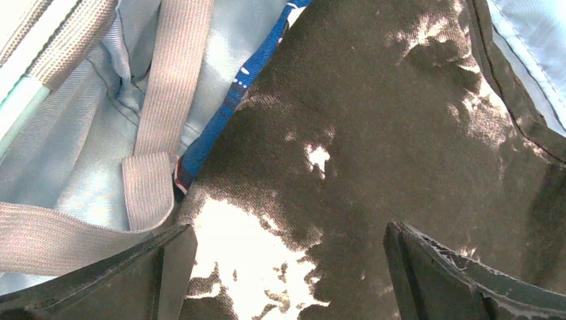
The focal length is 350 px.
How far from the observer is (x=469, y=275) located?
3.26 inches

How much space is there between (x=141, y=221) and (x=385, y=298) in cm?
13.4

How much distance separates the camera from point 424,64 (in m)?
0.186

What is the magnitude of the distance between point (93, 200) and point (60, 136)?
60 millimetres

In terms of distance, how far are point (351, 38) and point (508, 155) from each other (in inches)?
5.72

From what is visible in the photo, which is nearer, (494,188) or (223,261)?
(223,261)

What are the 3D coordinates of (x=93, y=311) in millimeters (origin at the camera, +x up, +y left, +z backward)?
(-34, 42, -79)

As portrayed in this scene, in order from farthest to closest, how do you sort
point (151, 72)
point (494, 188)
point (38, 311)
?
point (494, 188) > point (151, 72) > point (38, 311)

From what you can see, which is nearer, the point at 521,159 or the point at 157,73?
the point at 157,73

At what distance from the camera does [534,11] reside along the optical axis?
0.737 ft

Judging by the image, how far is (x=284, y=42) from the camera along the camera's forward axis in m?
0.166

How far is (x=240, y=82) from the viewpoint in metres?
0.178

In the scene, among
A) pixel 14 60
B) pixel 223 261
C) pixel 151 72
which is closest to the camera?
pixel 14 60

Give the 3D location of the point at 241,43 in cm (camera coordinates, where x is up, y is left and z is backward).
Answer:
(7.0, 2.5, -21.4)

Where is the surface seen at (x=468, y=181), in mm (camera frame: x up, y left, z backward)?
(-14, -119, -213)

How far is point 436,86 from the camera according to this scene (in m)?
0.194

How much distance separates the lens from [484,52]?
20.7 cm

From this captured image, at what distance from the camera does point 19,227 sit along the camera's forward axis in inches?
4.28

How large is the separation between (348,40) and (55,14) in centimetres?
11.9

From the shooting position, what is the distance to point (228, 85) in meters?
0.208

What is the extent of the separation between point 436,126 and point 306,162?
88 mm
